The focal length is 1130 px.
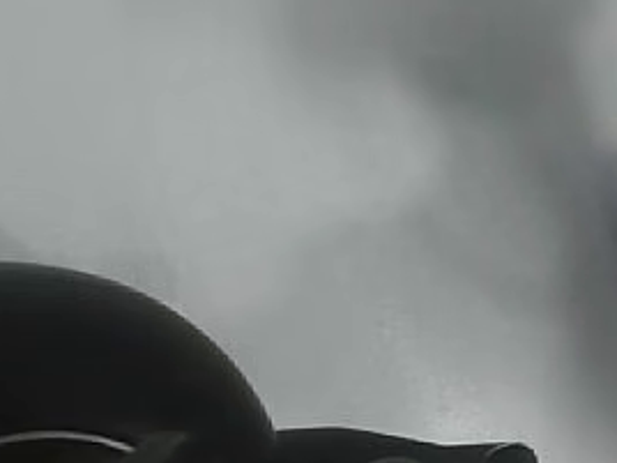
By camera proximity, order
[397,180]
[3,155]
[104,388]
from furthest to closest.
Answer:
[397,180]
[3,155]
[104,388]

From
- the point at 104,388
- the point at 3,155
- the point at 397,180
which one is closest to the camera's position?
the point at 104,388

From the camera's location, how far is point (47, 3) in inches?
12.67

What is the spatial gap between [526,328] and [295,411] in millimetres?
86

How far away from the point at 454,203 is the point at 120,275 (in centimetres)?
11.0

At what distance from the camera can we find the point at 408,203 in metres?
0.364

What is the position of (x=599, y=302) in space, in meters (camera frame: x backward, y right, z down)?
(-0.393, 0.103, 0.025)

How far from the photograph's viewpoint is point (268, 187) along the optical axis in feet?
1.133

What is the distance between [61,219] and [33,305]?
0.239 ft

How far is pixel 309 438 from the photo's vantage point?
281mm

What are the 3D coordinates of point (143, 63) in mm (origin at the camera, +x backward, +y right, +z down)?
(-332, -46, -48)

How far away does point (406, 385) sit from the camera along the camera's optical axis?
362mm

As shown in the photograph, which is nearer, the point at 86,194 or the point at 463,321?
the point at 86,194

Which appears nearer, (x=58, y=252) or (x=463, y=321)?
(x=58, y=252)

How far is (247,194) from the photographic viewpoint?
0.343 metres

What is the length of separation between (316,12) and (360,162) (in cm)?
4.8

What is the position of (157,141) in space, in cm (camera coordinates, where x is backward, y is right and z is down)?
(-33.3, -4.2, -2.6)

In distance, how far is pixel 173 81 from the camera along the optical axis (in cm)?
33.5

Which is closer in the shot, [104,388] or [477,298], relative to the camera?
[104,388]

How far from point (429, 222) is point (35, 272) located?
0.143 meters

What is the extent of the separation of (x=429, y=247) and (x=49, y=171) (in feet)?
0.390

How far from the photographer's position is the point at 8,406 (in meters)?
0.237

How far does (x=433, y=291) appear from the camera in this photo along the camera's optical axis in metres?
0.366
